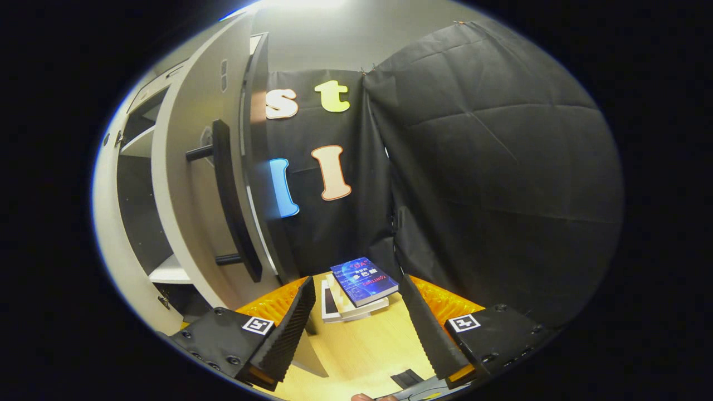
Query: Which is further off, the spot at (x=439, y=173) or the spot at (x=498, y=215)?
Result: spot at (x=439, y=173)
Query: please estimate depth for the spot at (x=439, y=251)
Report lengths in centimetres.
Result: 75.4
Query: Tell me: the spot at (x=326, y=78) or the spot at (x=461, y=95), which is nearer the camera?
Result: spot at (x=461, y=95)
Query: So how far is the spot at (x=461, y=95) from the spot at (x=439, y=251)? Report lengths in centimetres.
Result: 75.8
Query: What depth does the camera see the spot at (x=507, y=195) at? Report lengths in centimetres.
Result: 41.4
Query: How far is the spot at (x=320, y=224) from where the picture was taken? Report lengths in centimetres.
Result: 84.9
